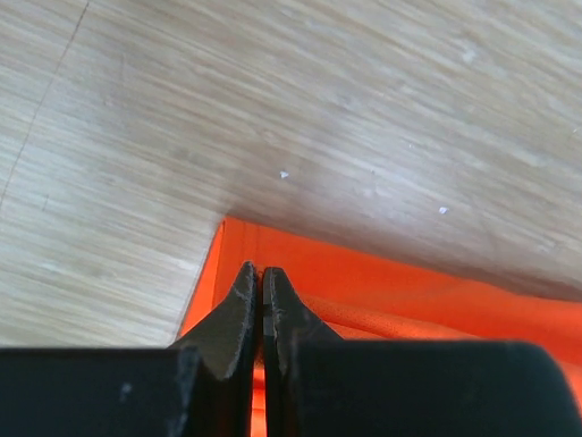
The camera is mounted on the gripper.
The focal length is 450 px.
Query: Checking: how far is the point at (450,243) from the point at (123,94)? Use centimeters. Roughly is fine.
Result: Roughly 17 centimeters
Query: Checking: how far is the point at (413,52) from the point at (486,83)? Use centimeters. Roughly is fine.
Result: Roughly 4 centimeters
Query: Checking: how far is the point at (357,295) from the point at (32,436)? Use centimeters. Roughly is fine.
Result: Roughly 19 centimeters
